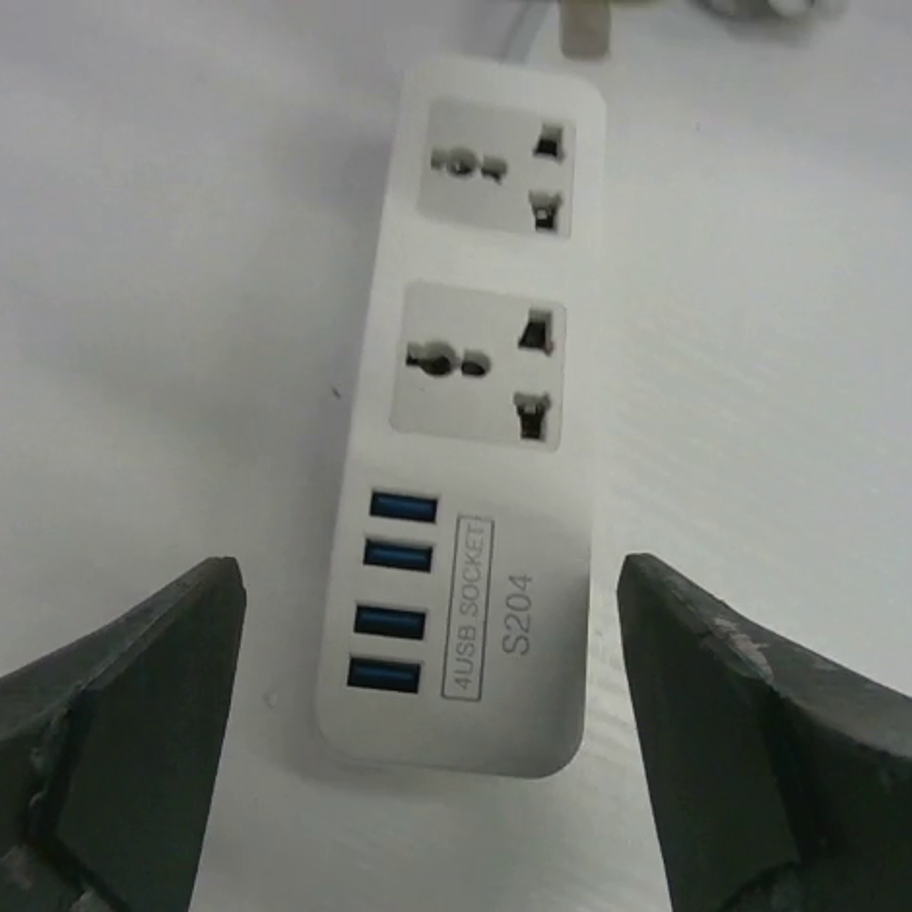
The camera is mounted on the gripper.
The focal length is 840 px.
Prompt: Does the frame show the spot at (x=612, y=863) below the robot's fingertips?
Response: Yes.

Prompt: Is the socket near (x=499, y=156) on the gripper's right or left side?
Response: Right.

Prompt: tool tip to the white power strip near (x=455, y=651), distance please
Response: Approximately 0.014 meters.

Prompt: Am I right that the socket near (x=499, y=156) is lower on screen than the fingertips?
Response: No.

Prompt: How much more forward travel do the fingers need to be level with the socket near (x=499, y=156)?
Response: Approximately 0.092 meters.

